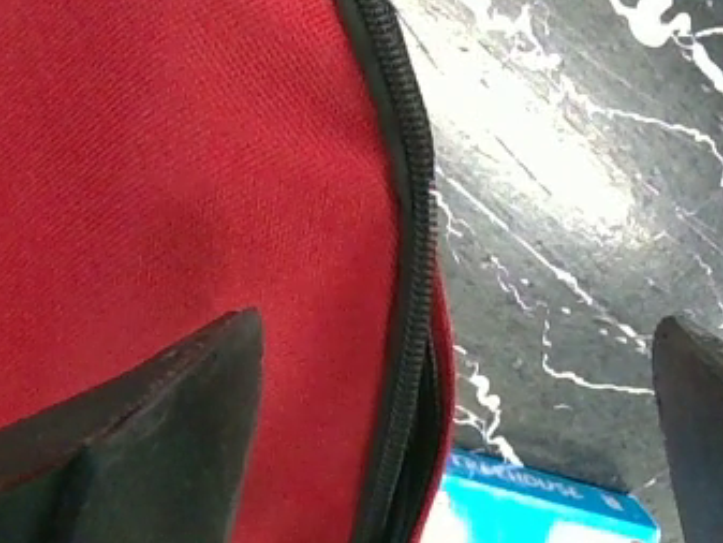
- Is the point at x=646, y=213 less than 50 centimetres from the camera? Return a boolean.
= true
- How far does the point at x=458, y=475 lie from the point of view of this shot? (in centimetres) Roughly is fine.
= 24
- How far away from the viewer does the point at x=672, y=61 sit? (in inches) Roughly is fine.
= 9
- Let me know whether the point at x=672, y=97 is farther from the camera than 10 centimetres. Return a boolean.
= true
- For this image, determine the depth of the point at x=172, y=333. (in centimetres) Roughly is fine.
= 18
